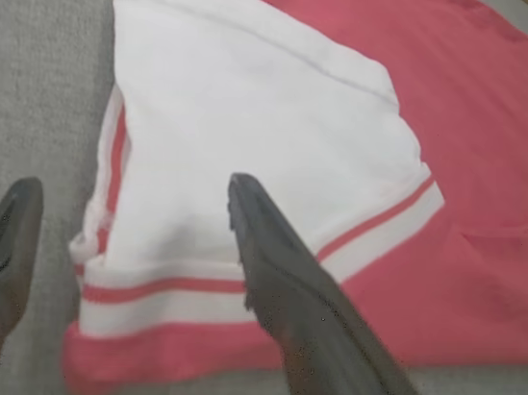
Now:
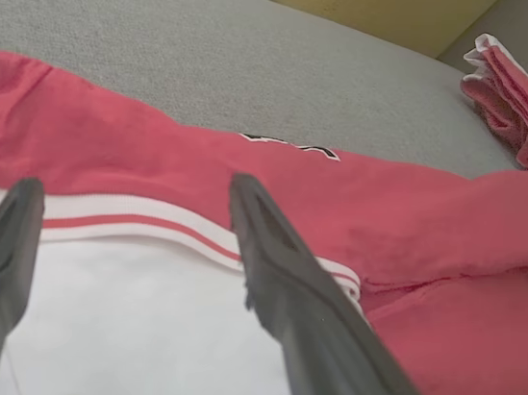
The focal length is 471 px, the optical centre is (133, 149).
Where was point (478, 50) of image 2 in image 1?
out of view
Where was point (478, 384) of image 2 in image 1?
out of view
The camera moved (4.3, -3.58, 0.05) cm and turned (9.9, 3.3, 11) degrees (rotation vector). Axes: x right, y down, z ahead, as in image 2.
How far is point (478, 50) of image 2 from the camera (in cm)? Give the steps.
Same point in image 1: out of view, so can't triangulate
Estimated depth ≈ 46.9 cm
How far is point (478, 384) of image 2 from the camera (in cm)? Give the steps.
Same point in image 1: out of view, so can't triangulate
Estimated depth ≈ 21.3 cm
